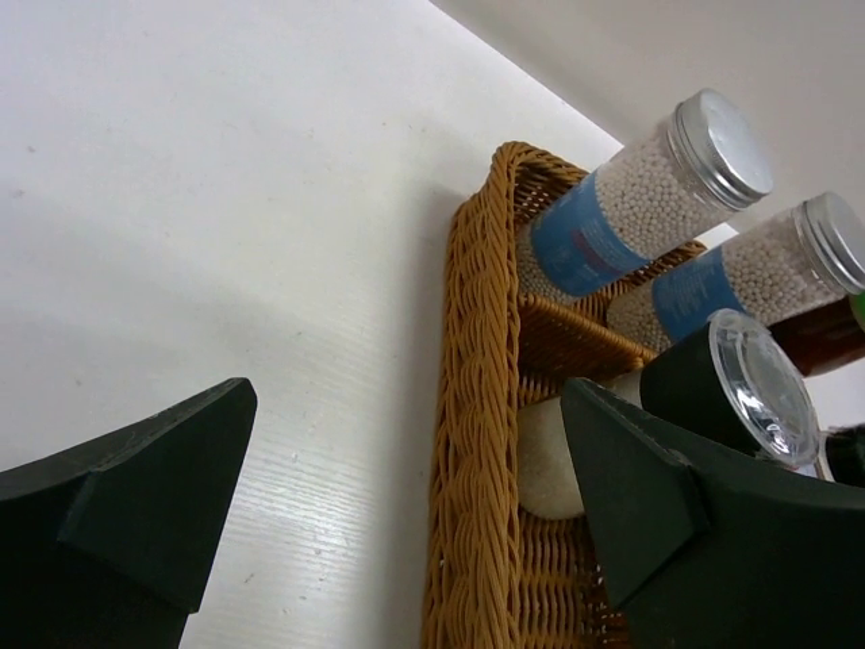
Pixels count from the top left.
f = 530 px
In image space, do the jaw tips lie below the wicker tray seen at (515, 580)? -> no
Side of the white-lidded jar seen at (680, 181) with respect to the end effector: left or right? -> right
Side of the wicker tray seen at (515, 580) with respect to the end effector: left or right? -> right
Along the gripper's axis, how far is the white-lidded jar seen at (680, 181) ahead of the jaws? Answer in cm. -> 12.4 centimetres
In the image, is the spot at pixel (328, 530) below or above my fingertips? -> below
